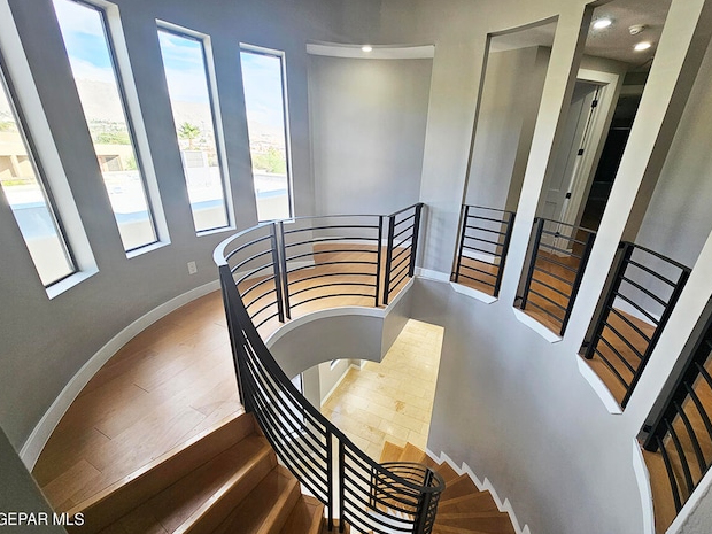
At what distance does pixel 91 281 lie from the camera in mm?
2194

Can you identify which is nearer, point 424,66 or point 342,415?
point 424,66

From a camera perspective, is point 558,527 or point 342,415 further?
point 342,415

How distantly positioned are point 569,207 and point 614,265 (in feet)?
8.65

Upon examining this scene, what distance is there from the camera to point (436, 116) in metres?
3.10

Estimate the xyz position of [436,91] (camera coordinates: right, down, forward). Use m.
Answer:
(0.80, -1.73, 3.03)

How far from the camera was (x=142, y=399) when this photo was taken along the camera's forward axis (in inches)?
76.8

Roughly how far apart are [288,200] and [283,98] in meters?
1.09

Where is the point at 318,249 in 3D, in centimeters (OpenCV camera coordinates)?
(-53, -25, 445)

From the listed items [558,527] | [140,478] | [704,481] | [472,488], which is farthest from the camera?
[472,488]

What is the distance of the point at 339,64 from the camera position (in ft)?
12.9

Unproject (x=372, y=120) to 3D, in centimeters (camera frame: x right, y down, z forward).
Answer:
(23, -198, 415)

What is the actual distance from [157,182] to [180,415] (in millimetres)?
1897

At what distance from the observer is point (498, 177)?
12.4 feet

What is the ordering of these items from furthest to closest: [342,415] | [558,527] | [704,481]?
[342,415] > [558,527] > [704,481]

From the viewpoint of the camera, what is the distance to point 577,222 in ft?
13.6

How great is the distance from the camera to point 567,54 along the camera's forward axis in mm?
2213

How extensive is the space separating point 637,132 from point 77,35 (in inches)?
141

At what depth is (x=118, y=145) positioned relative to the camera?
2404 mm

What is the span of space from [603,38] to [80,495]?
507 centimetres

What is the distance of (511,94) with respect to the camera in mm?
3473

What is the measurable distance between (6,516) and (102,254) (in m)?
2.30

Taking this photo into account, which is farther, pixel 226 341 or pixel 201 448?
pixel 226 341
